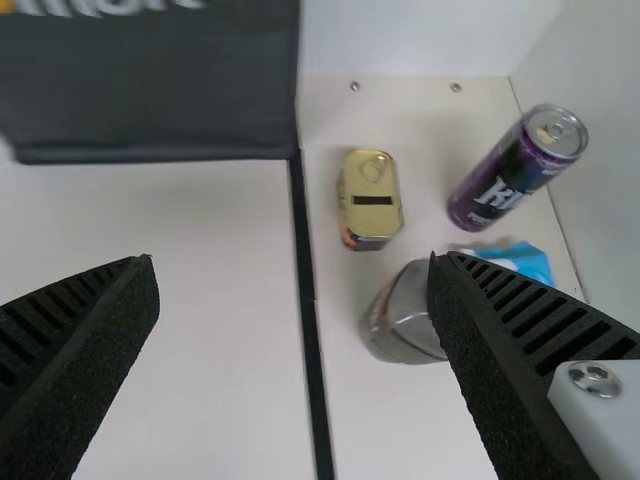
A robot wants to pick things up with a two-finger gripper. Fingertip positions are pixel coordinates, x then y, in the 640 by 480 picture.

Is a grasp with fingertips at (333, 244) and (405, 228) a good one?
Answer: Yes

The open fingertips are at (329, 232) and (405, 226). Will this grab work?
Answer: Yes

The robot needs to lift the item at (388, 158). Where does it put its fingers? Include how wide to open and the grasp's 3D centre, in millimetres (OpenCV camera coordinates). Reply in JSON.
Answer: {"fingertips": [[324, 205], [403, 204]], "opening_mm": 89, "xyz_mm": [48, -38, 428]}

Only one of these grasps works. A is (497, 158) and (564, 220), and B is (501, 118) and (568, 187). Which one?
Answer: B

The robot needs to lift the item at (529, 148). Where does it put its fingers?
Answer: [[500, 121], [568, 182]]

